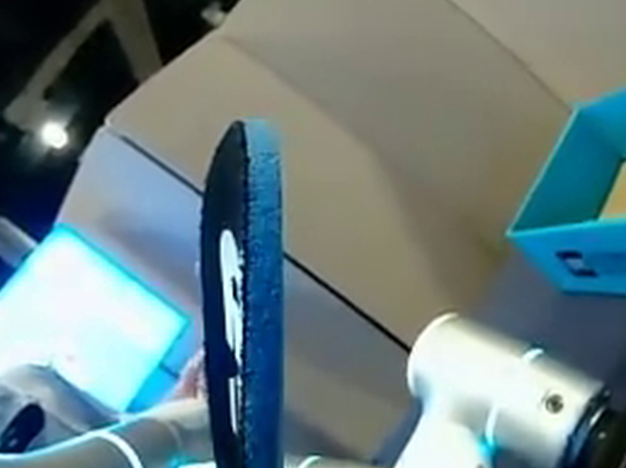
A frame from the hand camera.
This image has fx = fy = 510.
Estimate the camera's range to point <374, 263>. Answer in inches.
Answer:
77.8 in.
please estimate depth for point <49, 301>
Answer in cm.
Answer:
Somewhere near 166.3 cm.
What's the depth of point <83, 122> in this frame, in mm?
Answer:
Looks like 5293 mm.
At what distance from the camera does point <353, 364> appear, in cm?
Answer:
Roughly 193.6 cm from the viewpoint.
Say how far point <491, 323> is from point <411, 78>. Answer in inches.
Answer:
Around 61.6 in, point to point.
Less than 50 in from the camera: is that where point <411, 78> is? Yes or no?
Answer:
no
